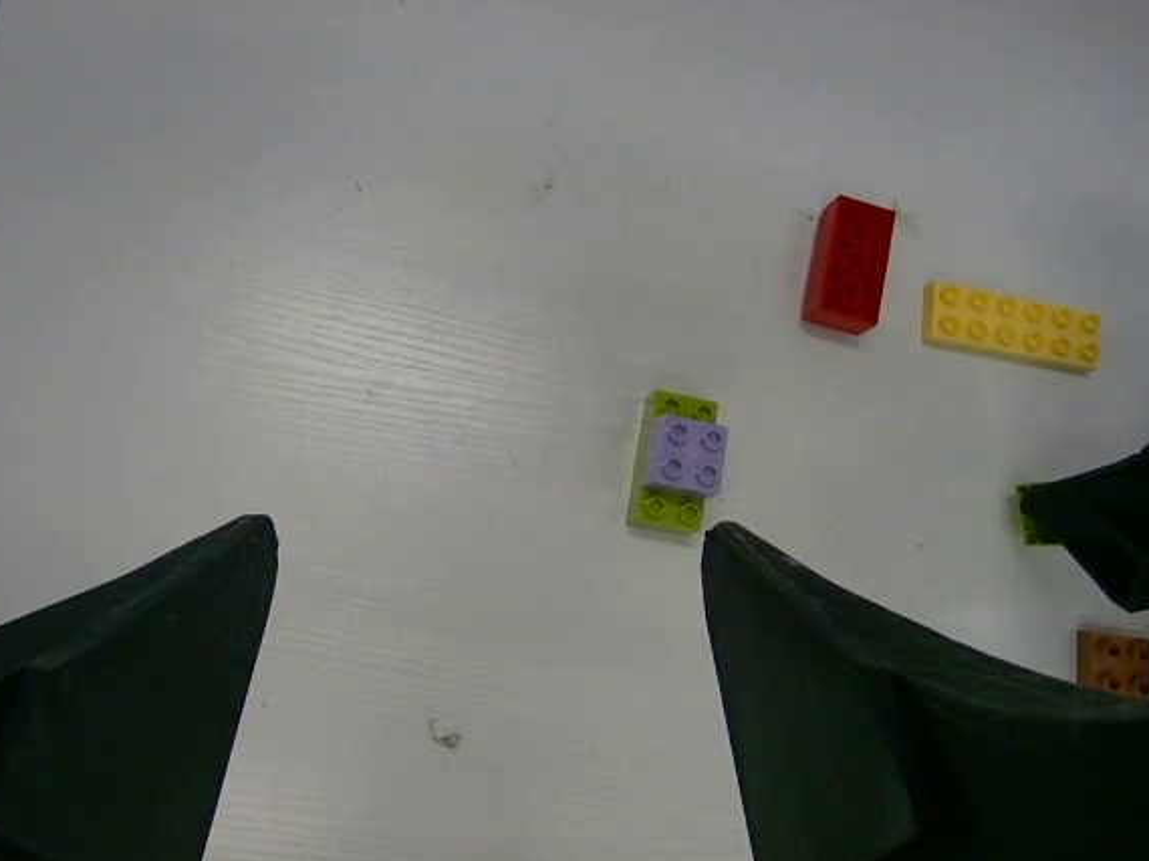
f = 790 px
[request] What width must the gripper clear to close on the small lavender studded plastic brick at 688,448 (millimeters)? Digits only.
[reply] 32
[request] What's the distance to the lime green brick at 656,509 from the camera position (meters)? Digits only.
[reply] 0.366
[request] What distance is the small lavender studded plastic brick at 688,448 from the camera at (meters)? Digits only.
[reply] 0.354
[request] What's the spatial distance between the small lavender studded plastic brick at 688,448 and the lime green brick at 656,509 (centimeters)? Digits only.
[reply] 3.3
